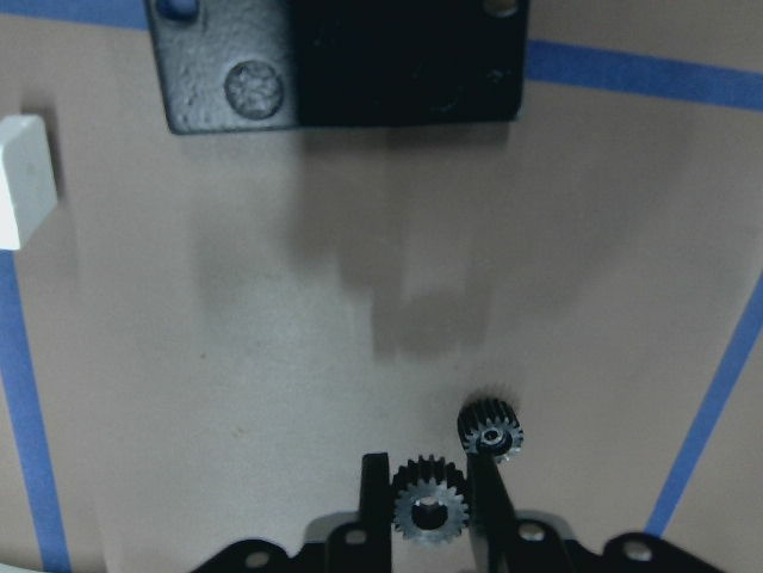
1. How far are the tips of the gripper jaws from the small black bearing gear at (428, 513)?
11 mm
